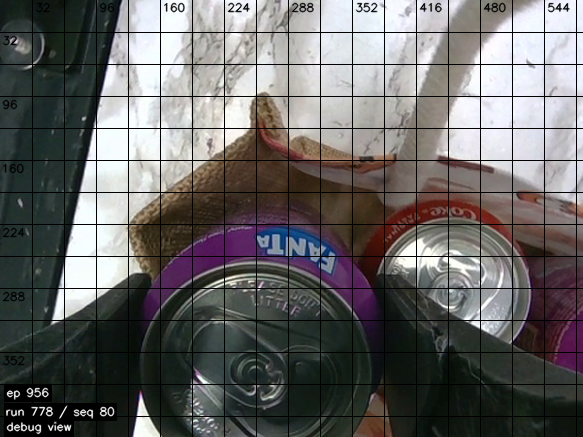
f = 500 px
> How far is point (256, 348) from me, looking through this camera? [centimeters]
~11.3cm
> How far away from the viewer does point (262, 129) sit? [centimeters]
~15.4cm
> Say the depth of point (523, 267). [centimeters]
~17.0cm
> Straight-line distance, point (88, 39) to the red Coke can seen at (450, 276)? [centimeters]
~25.5cm
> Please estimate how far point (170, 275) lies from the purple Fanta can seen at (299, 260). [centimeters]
~3.1cm
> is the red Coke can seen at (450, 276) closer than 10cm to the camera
no
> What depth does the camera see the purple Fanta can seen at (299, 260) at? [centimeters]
~11.5cm
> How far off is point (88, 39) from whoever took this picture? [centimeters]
~30.1cm
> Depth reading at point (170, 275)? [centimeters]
~11.8cm
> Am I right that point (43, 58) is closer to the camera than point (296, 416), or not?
no
